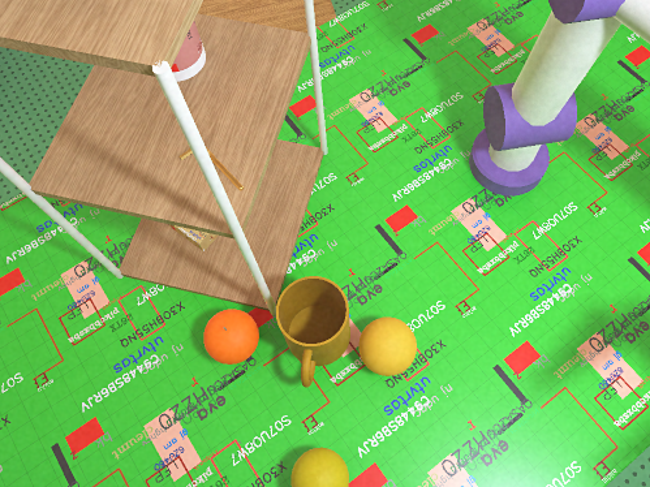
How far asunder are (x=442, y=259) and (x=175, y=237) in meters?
0.380

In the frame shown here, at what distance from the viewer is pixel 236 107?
0.622 metres

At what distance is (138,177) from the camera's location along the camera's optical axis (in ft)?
1.944

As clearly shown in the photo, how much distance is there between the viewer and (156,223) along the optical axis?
2.764 ft

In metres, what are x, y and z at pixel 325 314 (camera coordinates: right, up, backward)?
(0.000, -0.095, -0.779)

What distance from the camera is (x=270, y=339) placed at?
30.48 inches

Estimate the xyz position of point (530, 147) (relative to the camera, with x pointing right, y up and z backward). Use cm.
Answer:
(27.7, 12.9, -76.1)

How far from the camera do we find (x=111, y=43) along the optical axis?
349 mm

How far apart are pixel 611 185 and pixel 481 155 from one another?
202mm

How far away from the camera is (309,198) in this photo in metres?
0.851

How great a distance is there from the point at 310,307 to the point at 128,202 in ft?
0.976

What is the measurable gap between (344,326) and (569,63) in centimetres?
37.3

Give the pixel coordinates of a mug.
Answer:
(314, 322)

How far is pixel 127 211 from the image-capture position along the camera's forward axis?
0.579m

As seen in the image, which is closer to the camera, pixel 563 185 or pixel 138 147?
pixel 138 147

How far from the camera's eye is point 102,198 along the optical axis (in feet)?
1.920

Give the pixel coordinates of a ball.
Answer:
(319, 479)
